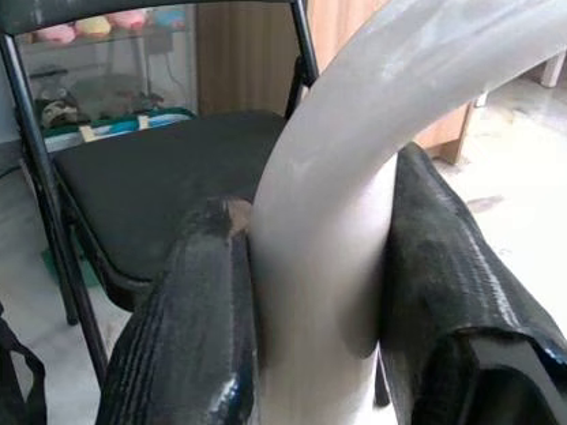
1. The spot at pixel (449, 102) — depth, in cm? A rough figure will do. Just the number.
6
2. The spot at pixel (323, 82) — depth, in cm? A rough figure will do. Just the number.
7
3. The spot at pixel (319, 209) — depth, in cm? A rough figure will do. Just the number.
7
4. The spot at pixel (243, 263) — depth, in cm? A rough figure will do. Just the number.
7
5. The spot at pixel (322, 221) — depth, in cm? A rough figure will do. Just the number.
7
6. The spot at pixel (361, 176) — depth, in cm? A rough figure will do. Just the number.
6
